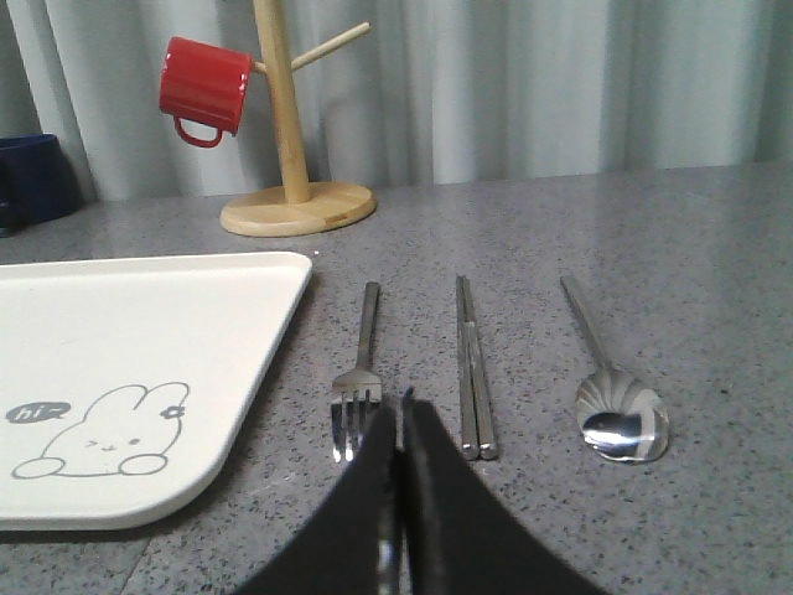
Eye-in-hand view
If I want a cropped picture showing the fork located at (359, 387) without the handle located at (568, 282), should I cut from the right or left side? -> right
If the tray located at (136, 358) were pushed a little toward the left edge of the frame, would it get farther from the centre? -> yes
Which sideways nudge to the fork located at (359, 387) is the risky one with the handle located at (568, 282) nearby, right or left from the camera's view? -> right
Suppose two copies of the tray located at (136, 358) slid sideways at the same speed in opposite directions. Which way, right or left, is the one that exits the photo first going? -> left
